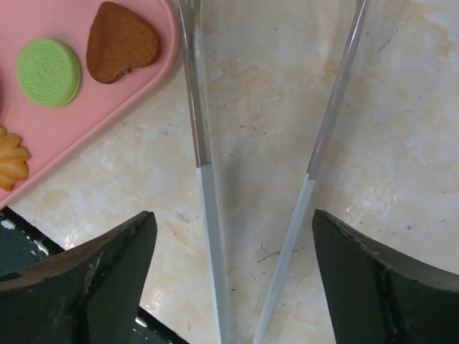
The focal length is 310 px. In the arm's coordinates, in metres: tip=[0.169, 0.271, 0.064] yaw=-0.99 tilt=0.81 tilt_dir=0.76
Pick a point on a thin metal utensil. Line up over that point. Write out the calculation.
Thin metal utensil: pixel (334, 106)
Spot straight below the gripper: (250, 199)
Gap right in the image ≈ 0.051 m
Gap up in the image ≈ 0.058 m
Image right, in the arm's axes = (cos(yaw), sin(yaw)) = (cos(-0.99), sin(-0.99)) = (0.549, -0.836)
Image up, in the arm's axes = (-sin(yaw), cos(yaw)) = (0.836, 0.549)
Move = gap right · image right + gap up · image up = 0.051 · (0.549, -0.836) + 0.058 · (0.836, 0.549) = (0.076, -0.011) m
Target = tip + move = (0.169, 0.271) + (0.076, -0.011) = (0.245, 0.260) m
Distance to move = √(0.076² + (-0.011)²) = 0.077 m
Lined up before the move (within 0.02 m)? 0.077 ≥ 0.02, so no
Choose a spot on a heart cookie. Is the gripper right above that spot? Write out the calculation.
Heart cookie: pixel (124, 49)
Spot straight below the gripper: (250, 199)
Gap right in the image ≈ -0.076 m
Gap up in the image ≈ 0.093 m
Image right, in the arm's axes = (cos(yaw), sin(yaw)) = (cos(-0.99), sin(-0.99)) = (0.549, -0.836)
Image up, in the arm's axes = (-sin(yaw), cos(yaw)) = (0.836, 0.549)
Move = gap right · image right + gap up · image up = -0.076 · (0.549, -0.836) + 0.093 · (0.836, 0.549) = (0.036, 0.115) m
Target = tip + move = (0.169, 0.271) + (0.036, 0.115) = (0.205, 0.386) m
Distance to move = √(0.036² + 0.115²) = 0.121 m
Lined up (within 0.02 m)? 0.121 ≥ 0.02, so no
